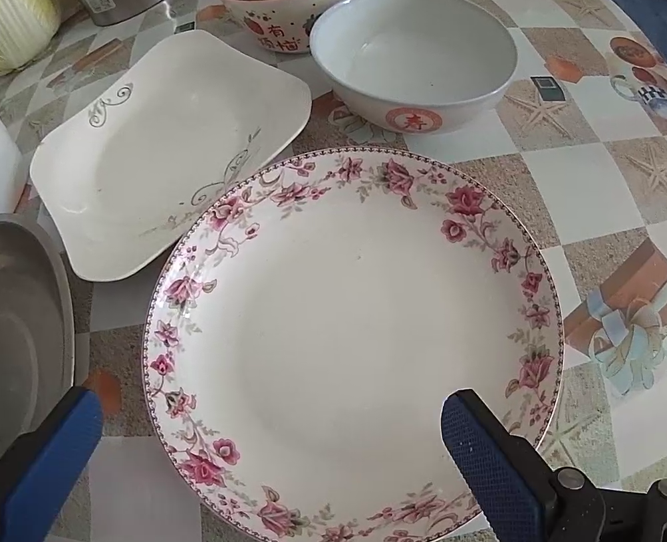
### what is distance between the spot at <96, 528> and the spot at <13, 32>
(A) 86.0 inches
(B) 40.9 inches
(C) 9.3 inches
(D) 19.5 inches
(D)

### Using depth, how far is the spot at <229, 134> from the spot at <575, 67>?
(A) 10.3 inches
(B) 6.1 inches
(A)

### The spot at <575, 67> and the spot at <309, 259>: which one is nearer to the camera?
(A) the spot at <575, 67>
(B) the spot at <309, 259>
(B)

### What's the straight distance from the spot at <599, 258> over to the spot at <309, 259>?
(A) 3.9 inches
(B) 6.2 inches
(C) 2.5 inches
(B)

